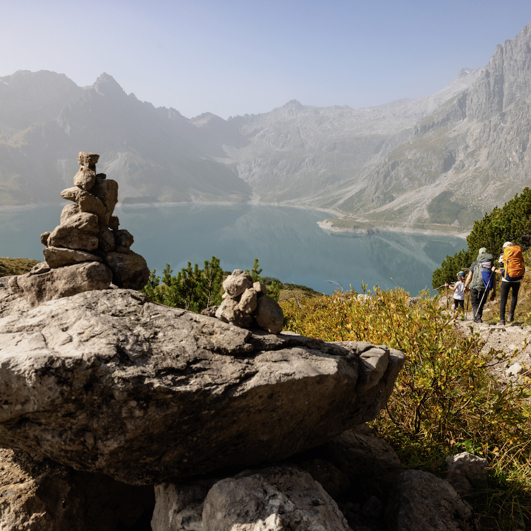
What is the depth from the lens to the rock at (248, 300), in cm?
472.7
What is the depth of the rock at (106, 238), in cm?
566.8
